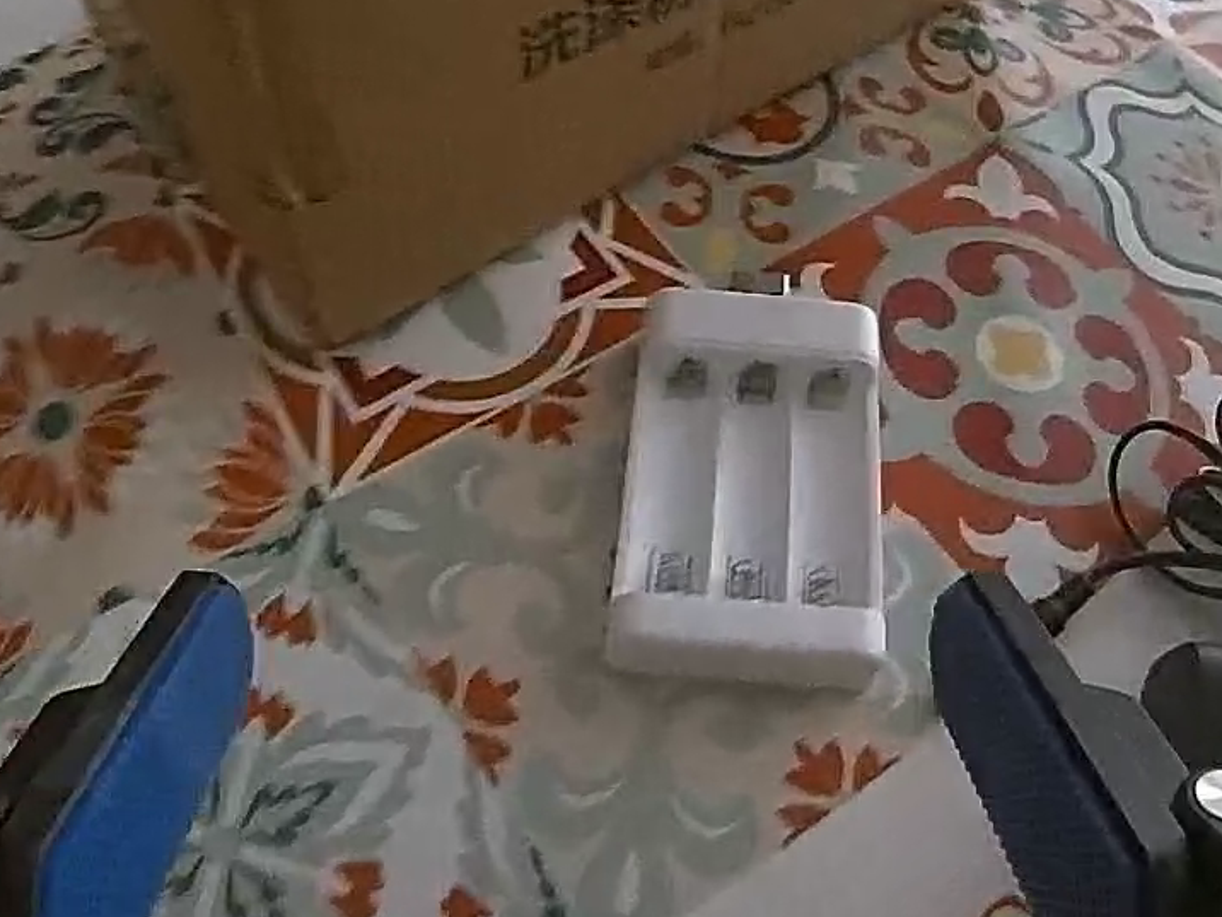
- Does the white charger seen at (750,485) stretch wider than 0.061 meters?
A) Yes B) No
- B
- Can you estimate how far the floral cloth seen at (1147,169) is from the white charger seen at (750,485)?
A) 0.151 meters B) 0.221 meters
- A
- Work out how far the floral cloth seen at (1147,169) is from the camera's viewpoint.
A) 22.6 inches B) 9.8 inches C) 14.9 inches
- B
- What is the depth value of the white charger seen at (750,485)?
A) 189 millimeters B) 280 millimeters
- A
